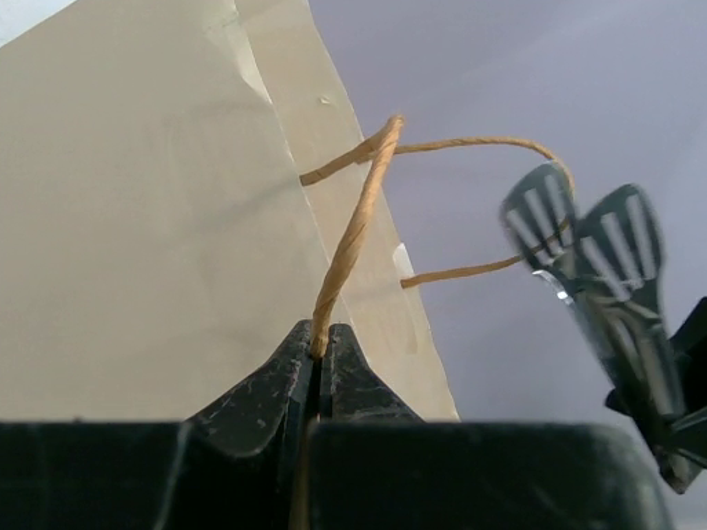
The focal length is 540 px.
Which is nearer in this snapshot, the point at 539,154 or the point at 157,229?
the point at 157,229

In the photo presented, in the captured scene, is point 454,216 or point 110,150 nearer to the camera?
point 110,150

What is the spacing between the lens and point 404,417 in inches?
3.17

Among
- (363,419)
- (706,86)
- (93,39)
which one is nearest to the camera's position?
(363,419)

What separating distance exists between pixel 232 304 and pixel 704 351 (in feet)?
1.08

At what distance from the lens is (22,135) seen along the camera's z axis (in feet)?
0.65

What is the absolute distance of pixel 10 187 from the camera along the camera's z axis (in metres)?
0.20

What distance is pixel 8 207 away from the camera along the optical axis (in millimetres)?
204

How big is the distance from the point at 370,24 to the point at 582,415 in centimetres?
67.3

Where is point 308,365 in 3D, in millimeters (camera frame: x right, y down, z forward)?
(-9, 20, 109)

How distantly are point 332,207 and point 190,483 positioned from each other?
22.5 cm

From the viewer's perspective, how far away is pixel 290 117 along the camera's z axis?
0.836 feet

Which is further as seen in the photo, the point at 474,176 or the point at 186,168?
the point at 474,176

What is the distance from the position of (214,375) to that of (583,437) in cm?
17.6

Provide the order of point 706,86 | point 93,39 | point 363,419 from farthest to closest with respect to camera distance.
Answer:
1. point 706,86
2. point 93,39
3. point 363,419

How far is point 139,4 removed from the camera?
186 mm

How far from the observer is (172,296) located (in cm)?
19.7

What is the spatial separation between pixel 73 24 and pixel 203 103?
0.187ft

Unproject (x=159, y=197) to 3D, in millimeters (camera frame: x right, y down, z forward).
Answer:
(-70, -24, 193)

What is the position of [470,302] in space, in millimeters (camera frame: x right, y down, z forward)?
(182, 58, 846)

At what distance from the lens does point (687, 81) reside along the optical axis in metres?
0.68

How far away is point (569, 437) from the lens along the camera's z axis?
0.112 feet

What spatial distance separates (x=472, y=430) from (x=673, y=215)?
814 millimetres
